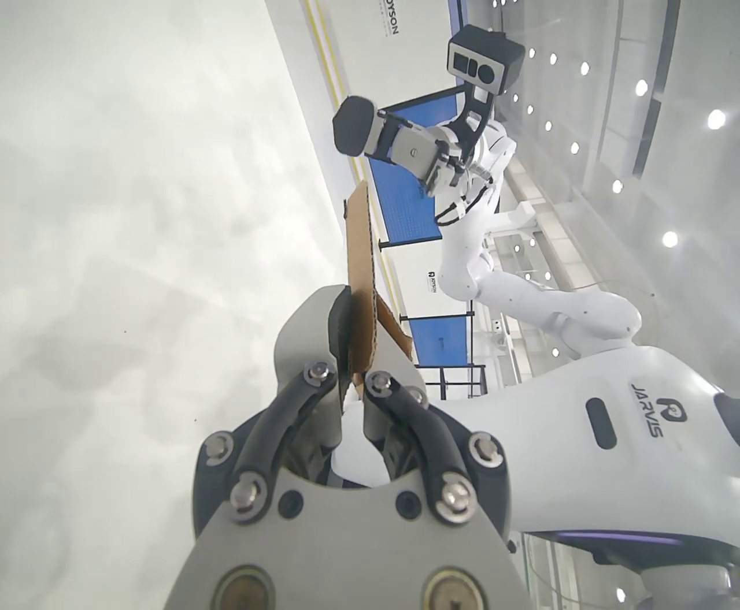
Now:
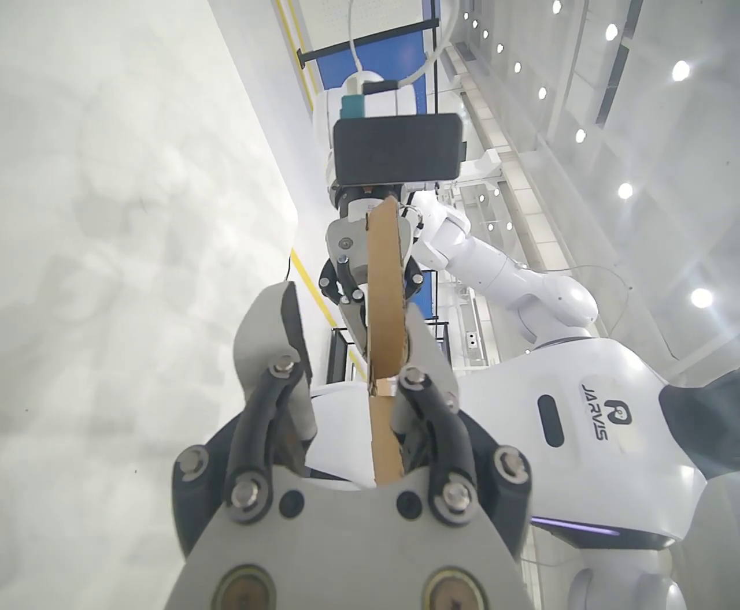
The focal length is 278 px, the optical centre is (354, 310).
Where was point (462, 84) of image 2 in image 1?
hidden
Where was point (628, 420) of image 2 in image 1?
[683, 418]
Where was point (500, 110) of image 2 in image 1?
[533, 165]
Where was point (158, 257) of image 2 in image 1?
[236, 240]
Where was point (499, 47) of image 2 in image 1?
[530, 109]
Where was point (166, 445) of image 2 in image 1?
[220, 402]
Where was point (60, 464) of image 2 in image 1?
[137, 382]
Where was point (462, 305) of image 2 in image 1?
[500, 356]
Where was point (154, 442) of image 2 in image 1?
[211, 394]
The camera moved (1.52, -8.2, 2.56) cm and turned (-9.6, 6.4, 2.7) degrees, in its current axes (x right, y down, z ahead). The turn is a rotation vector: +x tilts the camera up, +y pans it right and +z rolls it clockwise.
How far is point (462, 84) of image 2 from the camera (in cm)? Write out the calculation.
Match in image 1: hidden, so can't triangulate
Depth by eye ~ 547.2 cm
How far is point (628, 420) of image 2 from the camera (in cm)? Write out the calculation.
Match in image 1: (683, 418)
Lens distortion: too large to triangulate
Depth by eye ~ 32.2 cm
